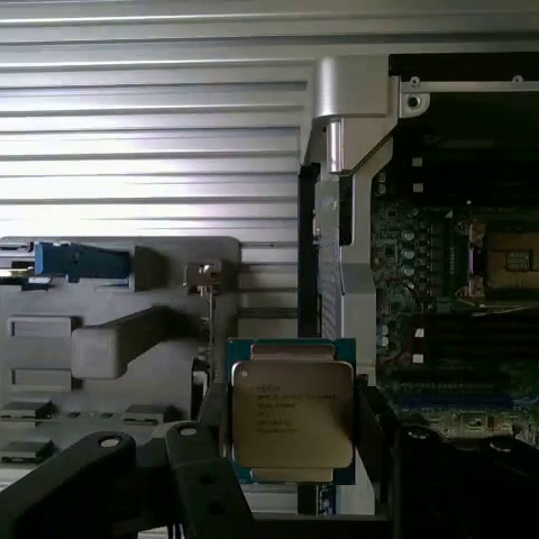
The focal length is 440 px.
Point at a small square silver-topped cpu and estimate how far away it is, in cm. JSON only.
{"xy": [293, 407], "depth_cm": 14.3}
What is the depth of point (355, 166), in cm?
22.2
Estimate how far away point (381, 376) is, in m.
0.370
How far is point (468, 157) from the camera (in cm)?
36.2
